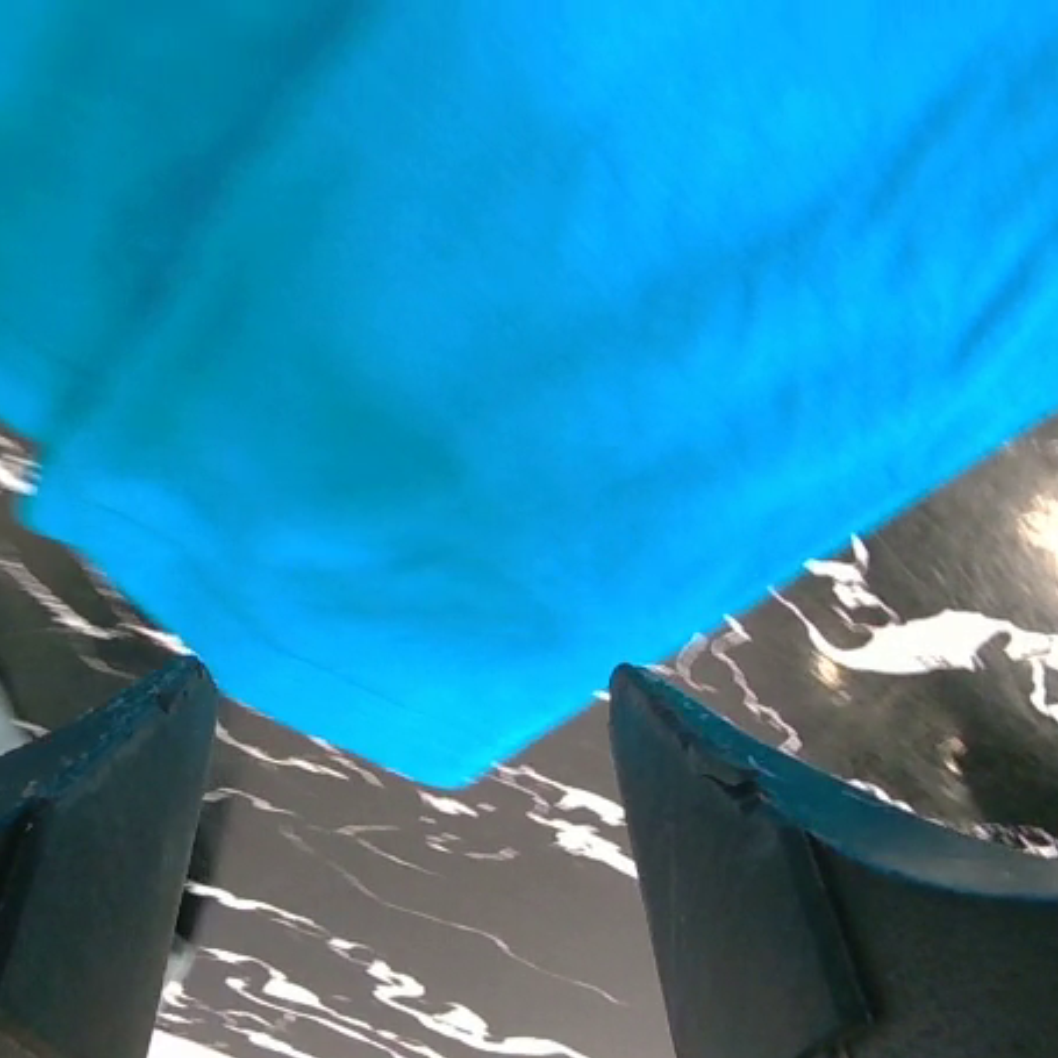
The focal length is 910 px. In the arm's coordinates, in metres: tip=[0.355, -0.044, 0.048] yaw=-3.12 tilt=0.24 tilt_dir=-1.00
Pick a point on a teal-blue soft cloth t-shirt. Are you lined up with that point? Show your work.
Teal-blue soft cloth t-shirt: at (447, 347)
Spot straight below the gripper: (435, 579)
Gap right in the image ≈ 0.000 m
Gap up in the image ≈ 0.045 m
Image right, in the arm's axes = (cos(yaw), sin(yaw)) = (cos(-3.12), sin(-3.12)) = (-1.000, -0.022)
Image up, in the arm's axes = (-sin(yaw), cos(yaw)) = (0.022, -1.000)
Move = gap right × image right + gap up × image up = 0.000 × (-1.000, -0.022) + 0.045 × (0.022, -1.000) = (0.001, -0.045) m
Goal = tip + move = (0.355, -0.044) + (0.001, -0.045) = (0.356, -0.089) m
Length of the move = √(0.001² + (-0.045)²) = 0.045 m
Lined up (within 0.02 m)? 0.045 ≥ 0.02, so no
